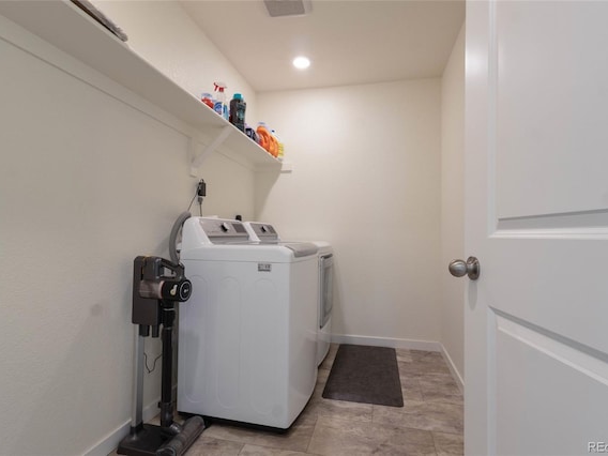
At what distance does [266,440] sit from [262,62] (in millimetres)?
2644

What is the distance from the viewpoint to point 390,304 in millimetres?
2692

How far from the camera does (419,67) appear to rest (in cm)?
250

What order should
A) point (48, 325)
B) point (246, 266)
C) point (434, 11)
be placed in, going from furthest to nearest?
point (434, 11), point (246, 266), point (48, 325)

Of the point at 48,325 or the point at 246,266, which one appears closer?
the point at 48,325

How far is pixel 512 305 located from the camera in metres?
0.61

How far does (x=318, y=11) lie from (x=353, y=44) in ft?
1.41

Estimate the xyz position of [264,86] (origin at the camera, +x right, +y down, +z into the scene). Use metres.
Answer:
(-0.37, -1.39, 2.90)

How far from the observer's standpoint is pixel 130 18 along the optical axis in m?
1.47

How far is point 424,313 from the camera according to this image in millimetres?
2612

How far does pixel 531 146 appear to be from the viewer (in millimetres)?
556

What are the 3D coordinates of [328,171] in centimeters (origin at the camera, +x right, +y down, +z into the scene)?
(24, -55, 286)

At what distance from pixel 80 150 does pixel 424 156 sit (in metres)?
2.48

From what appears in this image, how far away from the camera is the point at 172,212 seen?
177 cm

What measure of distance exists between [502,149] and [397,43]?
196 centimetres

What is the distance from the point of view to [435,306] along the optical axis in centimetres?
259

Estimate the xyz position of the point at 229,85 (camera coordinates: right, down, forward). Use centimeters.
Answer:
(-61, -119, 248)

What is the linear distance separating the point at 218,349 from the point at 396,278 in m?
1.74

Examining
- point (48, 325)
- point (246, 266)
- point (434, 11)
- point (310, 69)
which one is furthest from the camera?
point (310, 69)

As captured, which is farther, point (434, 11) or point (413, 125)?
point (413, 125)

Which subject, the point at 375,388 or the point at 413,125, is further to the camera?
the point at 413,125

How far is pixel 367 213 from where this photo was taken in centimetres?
277

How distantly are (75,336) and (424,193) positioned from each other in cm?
259
